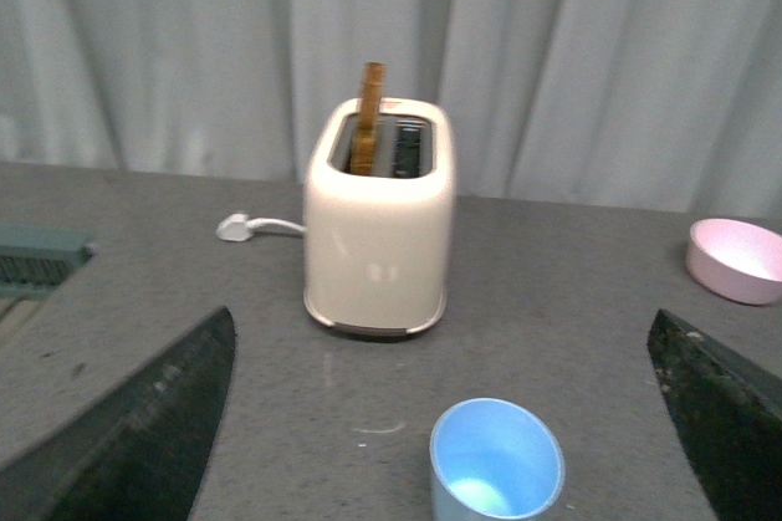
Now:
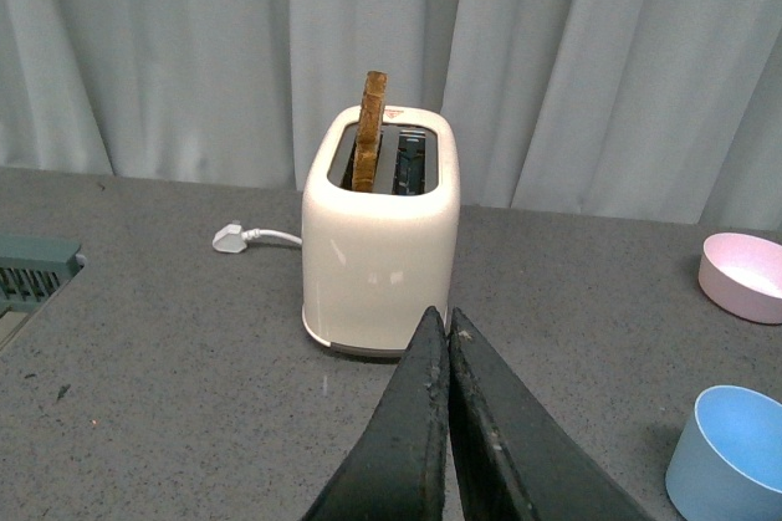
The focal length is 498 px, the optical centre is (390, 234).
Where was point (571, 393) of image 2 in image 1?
[563, 369]
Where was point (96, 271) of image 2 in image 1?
[105, 259]
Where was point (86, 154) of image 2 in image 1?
[94, 149]
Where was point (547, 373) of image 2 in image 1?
[540, 351]
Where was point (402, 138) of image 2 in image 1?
[399, 128]
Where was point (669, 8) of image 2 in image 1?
[656, 1]
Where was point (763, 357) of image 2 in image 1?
[748, 335]
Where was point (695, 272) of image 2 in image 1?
[684, 257]
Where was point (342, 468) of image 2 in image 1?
on the gripper
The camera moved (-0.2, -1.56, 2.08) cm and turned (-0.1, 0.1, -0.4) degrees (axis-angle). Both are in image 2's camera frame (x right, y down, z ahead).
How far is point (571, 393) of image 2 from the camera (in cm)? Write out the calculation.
In image 1: (563, 369)
Lens distortion: small
With the camera's turn undone = (563, 369) rotated by (0.1, -0.1, 0.4) degrees = (561, 369)
Shift in y = 369 - 393 = -24 px
Pixels from centre = 369 - 234 = 135 px
Depth = (focal length · move down - pixels from centre · move ahead) / shift = (498 · (-1.56) - 135 · 2.08) / (-24) = (-776.88 - 280.8) / (-24) = -1057.68 / (-24) = 44.1 cm
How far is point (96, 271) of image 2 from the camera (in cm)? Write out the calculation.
In image 1: (105, 259)
Lens distortion: small
With the camera's turn undone = (105, 259) rotated by (0.1, -0.1, 0.4) degrees = (104, 256)
Shift in y = 256 - 271 = -15 px
Pixels from centre = 256 - 234 = 22 px
Depth = (focal length · move down - pixels from centre · move ahead) / shift = (498 · (-1.56) - 22 · 2.08) / (-15) = (-776.88 - 45.76) / (-15) = -822.64 / (-15) = 54.8 cm
